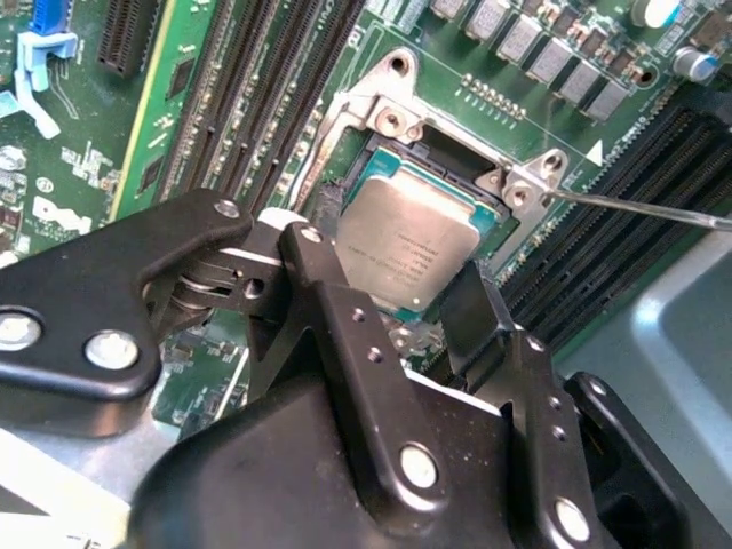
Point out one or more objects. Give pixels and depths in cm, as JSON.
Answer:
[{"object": "thin rod", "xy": [641, 209], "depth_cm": 10.8}, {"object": "cpu", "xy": [412, 236], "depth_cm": 14.5}, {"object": "socket", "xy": [440, 149], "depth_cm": 13.5}]

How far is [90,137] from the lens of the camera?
137 millimetres

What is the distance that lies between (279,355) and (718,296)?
0.473ft

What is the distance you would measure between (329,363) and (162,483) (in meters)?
0.031

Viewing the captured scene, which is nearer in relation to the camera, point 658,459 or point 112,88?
point 658,459

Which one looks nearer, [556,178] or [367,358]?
[367,358]

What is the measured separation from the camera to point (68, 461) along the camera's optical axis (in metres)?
0.054

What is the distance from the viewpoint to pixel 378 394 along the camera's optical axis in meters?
0.068

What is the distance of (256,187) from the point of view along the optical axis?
143 mm

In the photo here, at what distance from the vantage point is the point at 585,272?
0.522 ft

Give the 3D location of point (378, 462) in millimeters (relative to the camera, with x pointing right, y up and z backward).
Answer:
(2, -25, -59)

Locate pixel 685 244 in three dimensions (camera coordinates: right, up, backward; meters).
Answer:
(0.112, 0.010, -0.156)

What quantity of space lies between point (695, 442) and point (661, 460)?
48 mm

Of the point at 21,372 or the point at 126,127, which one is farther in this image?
the point at 126,127

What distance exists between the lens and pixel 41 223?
15.4cm

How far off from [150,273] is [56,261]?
0.044 feet

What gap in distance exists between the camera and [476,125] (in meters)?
0.133

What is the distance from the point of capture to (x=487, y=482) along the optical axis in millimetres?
74
